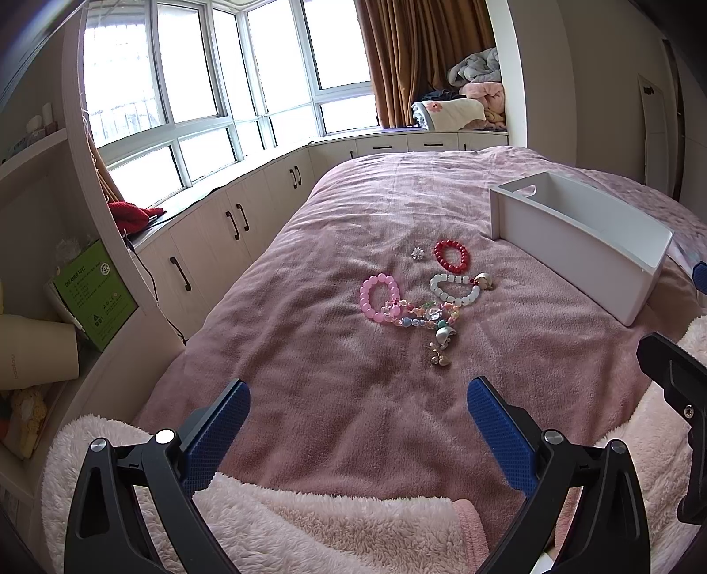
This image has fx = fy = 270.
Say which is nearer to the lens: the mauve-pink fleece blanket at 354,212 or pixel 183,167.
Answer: The mauve-pink fleece blanket at 354,212.
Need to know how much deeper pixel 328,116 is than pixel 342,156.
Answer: 0.33 meters.
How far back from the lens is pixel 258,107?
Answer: 1.98 meters.
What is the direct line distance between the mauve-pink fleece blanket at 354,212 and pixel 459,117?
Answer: 1.50 meters.
